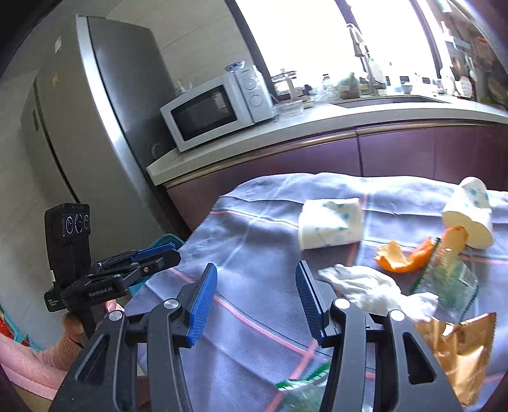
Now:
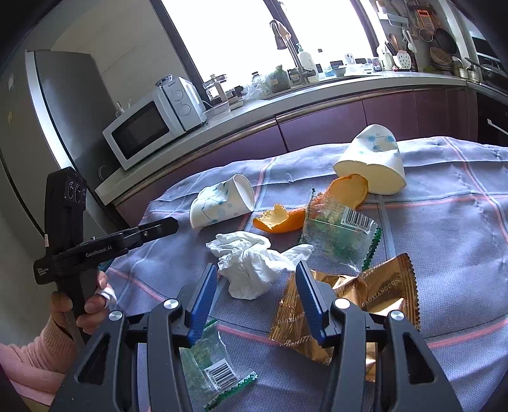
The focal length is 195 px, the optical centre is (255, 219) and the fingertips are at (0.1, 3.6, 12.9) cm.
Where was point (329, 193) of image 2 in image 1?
[444, 243]
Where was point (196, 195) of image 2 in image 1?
[289, 204]
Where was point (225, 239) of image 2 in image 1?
[350, 274]
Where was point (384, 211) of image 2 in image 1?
[473, 265]
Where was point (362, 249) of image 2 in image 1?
[463, 301]
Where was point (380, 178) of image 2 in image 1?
[478, 234]
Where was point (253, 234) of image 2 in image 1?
[379, 273]
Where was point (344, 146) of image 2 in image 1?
[440, 185]
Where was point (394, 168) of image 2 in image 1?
[488, 228]
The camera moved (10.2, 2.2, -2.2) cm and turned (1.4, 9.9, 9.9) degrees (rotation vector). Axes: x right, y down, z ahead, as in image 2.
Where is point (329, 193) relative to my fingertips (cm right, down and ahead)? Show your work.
Same point in image 1: (444, 243)
Lens distortion: too large to triangulate
Depth by eye ≈ 18.6 cm
Right of the camera ≈ 7.5 cm
Down from the camera ≈ -2.6 cm
From the fingertips = (right, down, depth) - fingertips = (7.5, -2.6, 18.6) - (0.1, 3.6, 12.9) = (7.4, -6.2, 5.7) cm
If I closed now, would that point be between the fingertips? no
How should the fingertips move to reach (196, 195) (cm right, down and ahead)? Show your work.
Same point in image 1: (289, 204)
Lens distortion: small
Corrected for the turn = (289, 204) rotated by (-1.4, -9.9, -9.9) degrees = (252, 206)
Shift in x = 252 - 196 = 56 px
Pixels from centre = 252 - 255 = -3 px
Depth = (focal length · move right - pixels from centre · move ahead) / shift = (195 · 10.2 - (-3) · (-2.2)) / 56 = (1989 - 6.6) / 56 = 1982.4 / 56 = 35.4 cm
Right of the camera ≈ -11.1 cm
Down from the camera ≈ -4.6 cm
From the fingertips = (right, down, depth) - fingertips = (-11.1, -4.6, 35.4) - (0.1, 3.6, 12.9) = (-11.2, -8.2, 22.5) cm
If I closed now, would that point be between the fingertips? no
